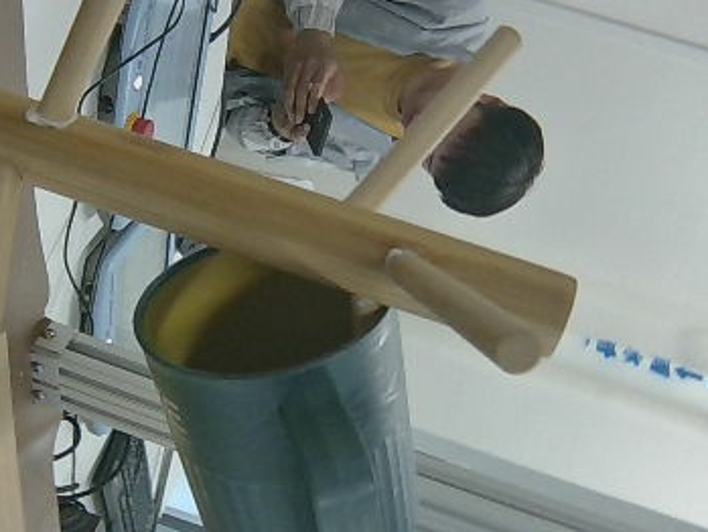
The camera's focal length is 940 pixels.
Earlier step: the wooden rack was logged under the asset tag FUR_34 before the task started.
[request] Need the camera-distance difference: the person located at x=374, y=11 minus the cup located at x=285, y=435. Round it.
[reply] roughly 1.5 metres
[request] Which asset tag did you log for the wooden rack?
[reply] FUR_34
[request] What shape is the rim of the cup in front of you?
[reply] Round
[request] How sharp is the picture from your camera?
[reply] Slightly soft and grainy
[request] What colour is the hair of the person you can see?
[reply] The person's hair is black.
